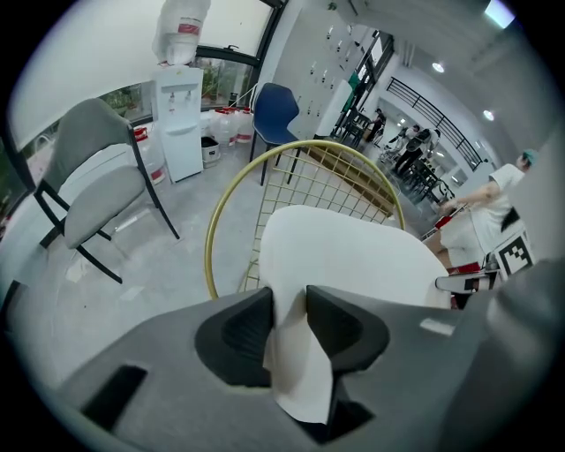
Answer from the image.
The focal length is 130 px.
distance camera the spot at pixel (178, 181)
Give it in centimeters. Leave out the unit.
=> 92.7
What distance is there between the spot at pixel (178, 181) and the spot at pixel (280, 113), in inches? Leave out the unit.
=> 42.6
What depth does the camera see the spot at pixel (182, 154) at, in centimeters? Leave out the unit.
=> 79.0
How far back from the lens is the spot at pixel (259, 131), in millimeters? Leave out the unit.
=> 970
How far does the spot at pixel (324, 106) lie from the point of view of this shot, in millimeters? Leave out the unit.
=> 1530
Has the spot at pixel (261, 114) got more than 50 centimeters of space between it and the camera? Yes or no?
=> Yes
